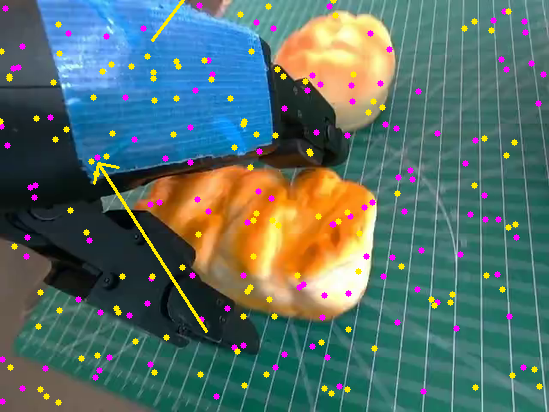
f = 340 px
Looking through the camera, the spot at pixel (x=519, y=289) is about 0.135 m away.
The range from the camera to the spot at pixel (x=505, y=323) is 0.130 m.
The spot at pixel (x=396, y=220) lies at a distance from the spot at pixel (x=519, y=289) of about 0.057 m.
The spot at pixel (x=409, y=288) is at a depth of 0.146 m.
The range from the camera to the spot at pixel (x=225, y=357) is 0.149 m.
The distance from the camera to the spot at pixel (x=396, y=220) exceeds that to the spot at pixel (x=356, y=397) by 0.036 m.
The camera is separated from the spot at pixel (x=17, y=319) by 0.189 m.
